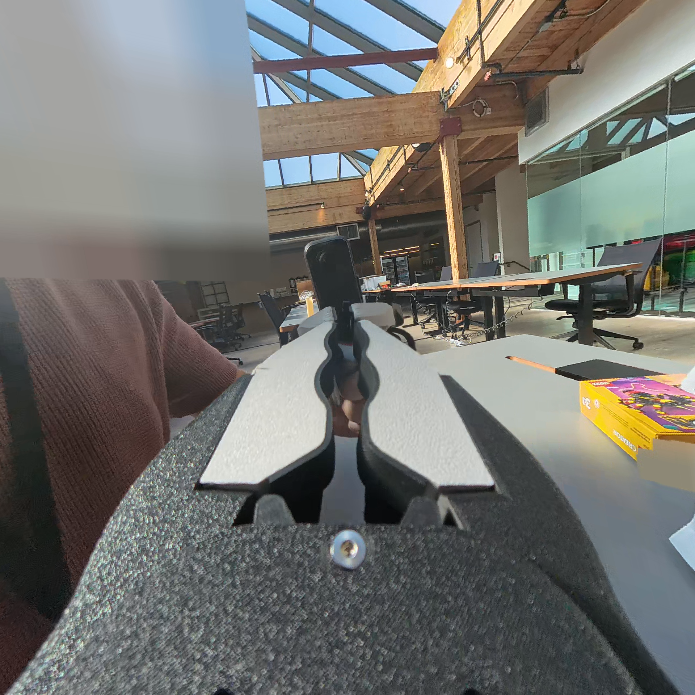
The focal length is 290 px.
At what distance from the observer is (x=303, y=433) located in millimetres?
74

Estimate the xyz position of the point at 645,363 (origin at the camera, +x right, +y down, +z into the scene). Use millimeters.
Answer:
(525, 28, 513)

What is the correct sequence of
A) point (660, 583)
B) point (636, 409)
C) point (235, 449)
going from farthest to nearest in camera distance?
1. point (636, 409)
2. point (660, 583)
3. point (235, 449)

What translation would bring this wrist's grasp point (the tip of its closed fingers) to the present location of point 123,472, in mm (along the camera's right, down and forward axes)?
(-168, 104, 76)

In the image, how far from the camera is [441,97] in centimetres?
417.7

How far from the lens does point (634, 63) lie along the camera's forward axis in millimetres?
3071

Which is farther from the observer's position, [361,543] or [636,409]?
[636,409]

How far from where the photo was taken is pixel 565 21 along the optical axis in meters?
3.34

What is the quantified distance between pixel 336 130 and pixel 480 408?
503.5 cm

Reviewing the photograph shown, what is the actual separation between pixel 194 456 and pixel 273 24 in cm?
650.6

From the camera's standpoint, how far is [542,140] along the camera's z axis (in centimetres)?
427.8

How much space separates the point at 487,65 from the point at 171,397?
15.972ft

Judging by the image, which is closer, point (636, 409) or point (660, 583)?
point (660, 583)

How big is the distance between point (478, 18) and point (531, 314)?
3.78 metres

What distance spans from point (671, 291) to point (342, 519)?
15.699 feet

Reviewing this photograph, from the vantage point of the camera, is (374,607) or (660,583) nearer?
(374,607)

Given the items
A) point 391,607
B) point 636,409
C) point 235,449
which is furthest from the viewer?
point 636,409

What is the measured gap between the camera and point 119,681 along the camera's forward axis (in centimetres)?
3.7

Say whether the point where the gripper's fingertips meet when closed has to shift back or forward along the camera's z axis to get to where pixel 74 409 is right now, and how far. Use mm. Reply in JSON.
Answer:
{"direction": "forward", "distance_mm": 51}

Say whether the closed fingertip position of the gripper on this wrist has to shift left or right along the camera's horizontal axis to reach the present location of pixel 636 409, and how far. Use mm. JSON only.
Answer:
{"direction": "right", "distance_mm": 292}

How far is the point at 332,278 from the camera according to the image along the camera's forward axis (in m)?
0.28

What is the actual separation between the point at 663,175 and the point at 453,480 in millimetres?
4853

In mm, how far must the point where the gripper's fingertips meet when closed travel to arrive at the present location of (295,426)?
75

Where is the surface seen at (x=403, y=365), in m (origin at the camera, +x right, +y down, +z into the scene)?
(0.019, 0.006, 0.099)

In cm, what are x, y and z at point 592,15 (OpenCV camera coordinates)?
(277.9, -375.9, 330.4)

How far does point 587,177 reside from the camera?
3830 mm

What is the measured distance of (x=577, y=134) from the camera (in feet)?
12.59
